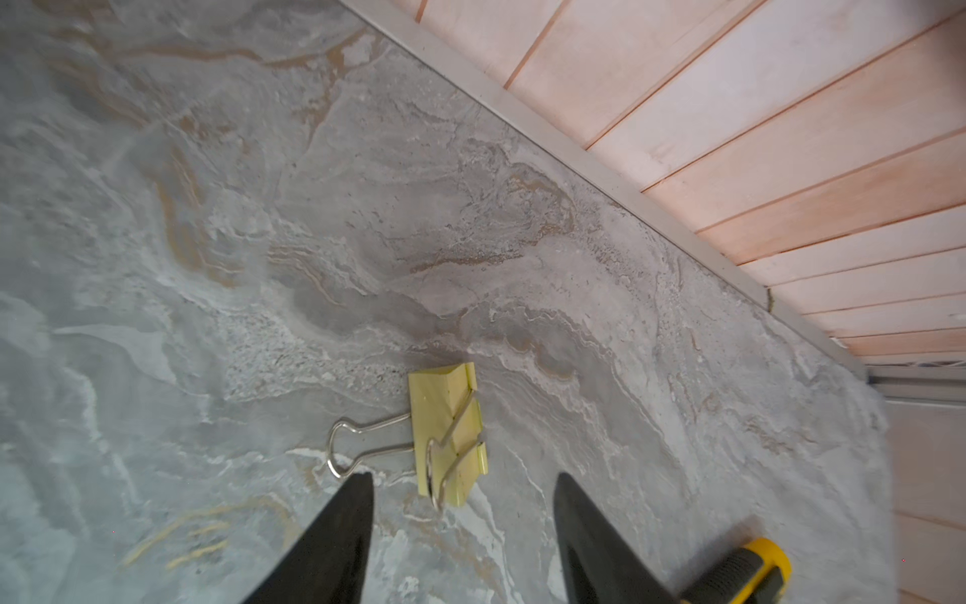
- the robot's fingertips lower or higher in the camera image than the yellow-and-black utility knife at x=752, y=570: higher
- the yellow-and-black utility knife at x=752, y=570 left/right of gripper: right
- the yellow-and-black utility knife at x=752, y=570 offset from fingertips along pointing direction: 0.063 m
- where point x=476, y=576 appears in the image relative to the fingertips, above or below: below
